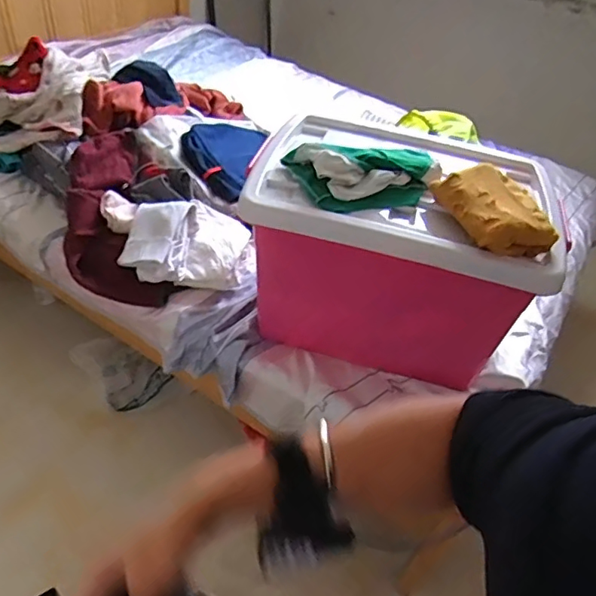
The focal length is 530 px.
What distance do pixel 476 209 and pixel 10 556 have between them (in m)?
1.328

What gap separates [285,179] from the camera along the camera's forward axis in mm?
992

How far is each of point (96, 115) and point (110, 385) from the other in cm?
73.9

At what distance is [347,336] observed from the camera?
1.105m

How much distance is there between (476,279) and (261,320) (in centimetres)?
47.0

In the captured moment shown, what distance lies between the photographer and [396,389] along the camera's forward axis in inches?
43.87

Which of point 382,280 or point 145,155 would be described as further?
point 145,155

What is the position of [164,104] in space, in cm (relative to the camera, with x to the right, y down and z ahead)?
(-38.3, -55.7, 154.3)

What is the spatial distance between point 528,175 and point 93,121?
1.104m

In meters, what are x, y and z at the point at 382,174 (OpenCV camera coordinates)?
(0.150, -0.218, 0.942)

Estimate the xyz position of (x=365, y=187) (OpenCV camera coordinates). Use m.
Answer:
(0.120, -0.195, 0.941)

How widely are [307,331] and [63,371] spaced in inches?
49.79

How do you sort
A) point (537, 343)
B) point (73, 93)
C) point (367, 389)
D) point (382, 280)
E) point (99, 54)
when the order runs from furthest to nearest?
point (99, 54) → point (73, 93) → point (537, 343) → point (367, 389) → point (382, 280)

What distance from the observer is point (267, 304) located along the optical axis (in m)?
1.101

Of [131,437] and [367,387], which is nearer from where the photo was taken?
[367,387]

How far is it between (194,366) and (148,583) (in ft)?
2.736

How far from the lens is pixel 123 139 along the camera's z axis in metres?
1.420

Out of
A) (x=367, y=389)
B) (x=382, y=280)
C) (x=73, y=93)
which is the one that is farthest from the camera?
(x=73, y=93)

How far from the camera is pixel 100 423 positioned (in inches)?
61.88

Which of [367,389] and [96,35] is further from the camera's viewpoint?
[96,35]

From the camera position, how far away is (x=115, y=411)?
151.3 centimetres

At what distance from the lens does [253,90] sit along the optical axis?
2.170m

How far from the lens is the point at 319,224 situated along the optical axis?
897 millimetres
